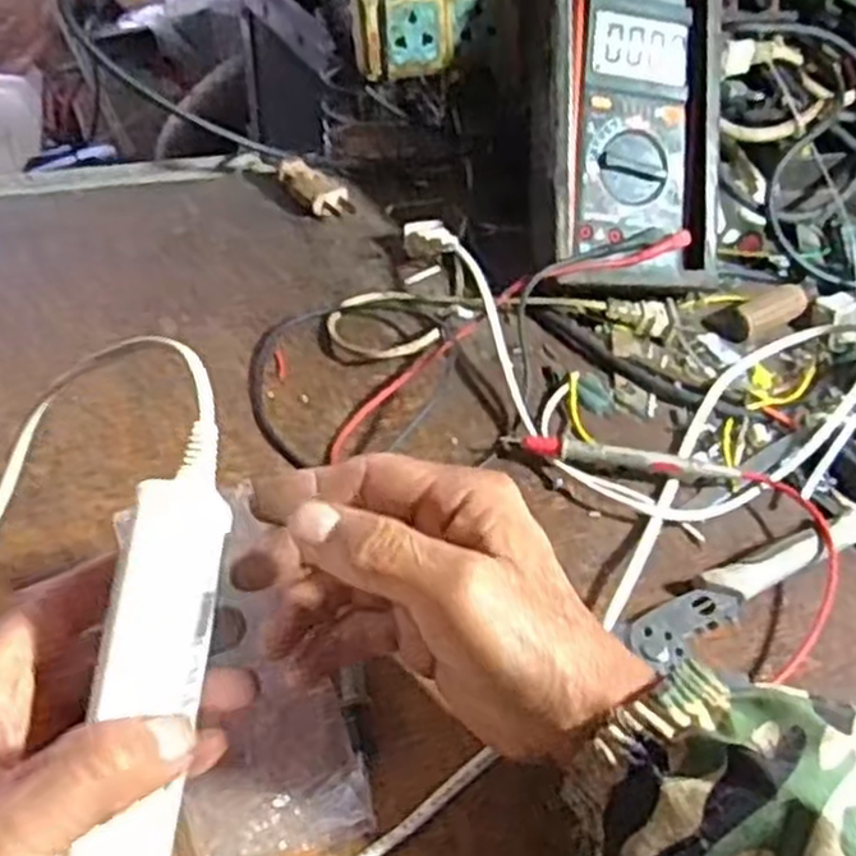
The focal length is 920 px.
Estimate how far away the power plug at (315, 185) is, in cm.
62.2
